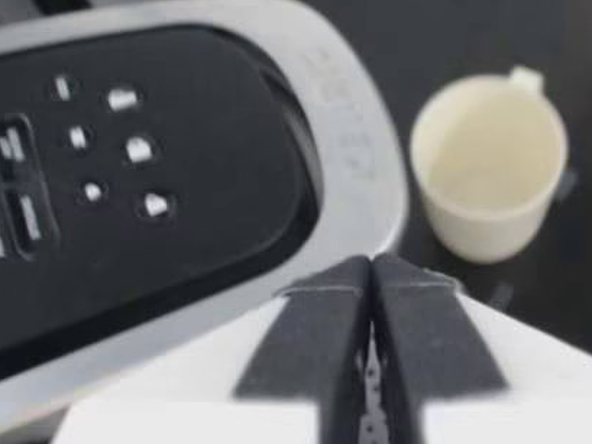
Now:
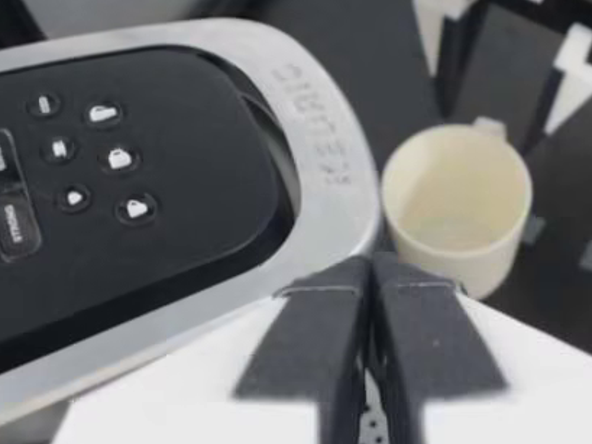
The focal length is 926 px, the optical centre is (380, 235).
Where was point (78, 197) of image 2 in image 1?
[97, 191]
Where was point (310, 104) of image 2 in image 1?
[336, 91]
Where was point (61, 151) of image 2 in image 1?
[80, 140]
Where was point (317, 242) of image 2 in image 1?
[340, 241]
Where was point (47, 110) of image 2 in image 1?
[65, 94]
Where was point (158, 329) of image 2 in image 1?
[176, 331]
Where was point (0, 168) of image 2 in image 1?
[18, 157]
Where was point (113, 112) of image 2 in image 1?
[133, 98]
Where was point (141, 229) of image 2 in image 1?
[160, 227]
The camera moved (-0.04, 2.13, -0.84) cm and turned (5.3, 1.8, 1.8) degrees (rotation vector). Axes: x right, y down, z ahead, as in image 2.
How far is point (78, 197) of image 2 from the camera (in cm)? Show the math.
Same point in image 1: (97, 191)
Lens distortion: small
Corrected for the turn = (97, 191) rotated by (-5.3, -1.8, -1.8) degrees = (65, 286)
Parallax in y = 286 − 197 = 89 px
Pixels from centre = 286 − 235 = 51 px
Depth = (focal length × move down − pixels from centre × move ahead) / parallax = (926 × 2.13 − 51 × (-0.84)) / 89 = (1972.38 − (-42.84)) / 89 = 2015.22 / 89 = 22.6 cm
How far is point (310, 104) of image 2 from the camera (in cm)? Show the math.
Same point in image 1: (336, 91)
Lens distortion: small
Corrected for the turn = (336, 91) rotated by (-5.3, -1.8, -1.8) degrees = (304, 179)
Parallax in y = 179 − 104 = 75 px
Pixels from centre = 179 − 235 = -56 px
Depth = (focal length × move down − pixels from centre × move ahead) / parallax = (926 × 2.13 − (-56) × (-0.84)) / 75 = (1972.38 − 47.04) / 75 = 1925.34 / 75 = 25.7 cm
